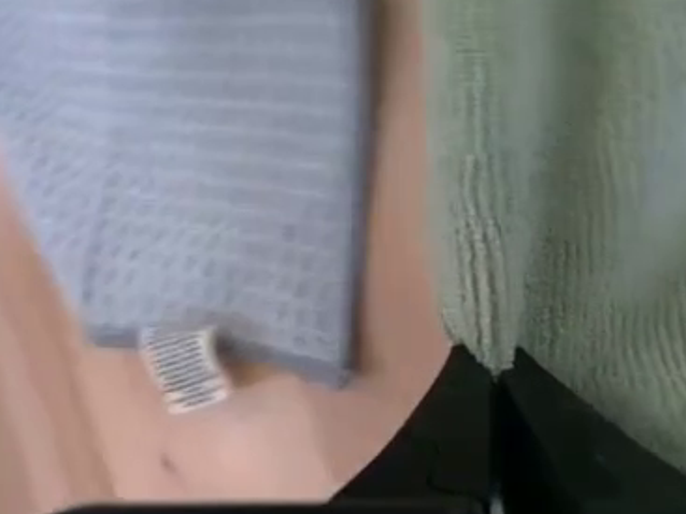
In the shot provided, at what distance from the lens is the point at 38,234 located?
0.705 feet

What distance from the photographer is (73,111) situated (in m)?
0.209

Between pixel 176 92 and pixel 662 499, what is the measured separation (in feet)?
0.559

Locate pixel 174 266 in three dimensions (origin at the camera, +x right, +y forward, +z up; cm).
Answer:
(-4.9, 19.0, -0.3)

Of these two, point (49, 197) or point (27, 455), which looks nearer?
point (49, 197)

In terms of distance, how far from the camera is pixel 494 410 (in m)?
0.081

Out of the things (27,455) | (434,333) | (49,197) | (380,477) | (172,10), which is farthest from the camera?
(27,455)

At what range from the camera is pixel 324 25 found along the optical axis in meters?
0.158

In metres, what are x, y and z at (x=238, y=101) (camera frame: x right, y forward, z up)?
(-0.028, 0.177, 0.043)

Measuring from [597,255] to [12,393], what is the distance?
230 mm

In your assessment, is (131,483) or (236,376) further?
(131,483)

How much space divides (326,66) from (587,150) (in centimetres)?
7.6

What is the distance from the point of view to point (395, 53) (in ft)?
0.506

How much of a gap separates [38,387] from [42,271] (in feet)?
0.145

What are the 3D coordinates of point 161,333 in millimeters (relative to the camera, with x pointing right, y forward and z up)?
(-52, 188, -23)

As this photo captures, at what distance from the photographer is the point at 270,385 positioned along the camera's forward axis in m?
0.183

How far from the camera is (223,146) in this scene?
0.182 m

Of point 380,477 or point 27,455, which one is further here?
point 27,455

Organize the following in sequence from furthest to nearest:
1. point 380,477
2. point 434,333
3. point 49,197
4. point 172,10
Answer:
point 49,197 > point 172,10 > point 434,333 > point 380,477

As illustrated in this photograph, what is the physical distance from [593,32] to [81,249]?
164 millimetres

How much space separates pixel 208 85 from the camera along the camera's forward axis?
0.182 meters

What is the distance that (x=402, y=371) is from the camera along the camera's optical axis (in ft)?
0.522
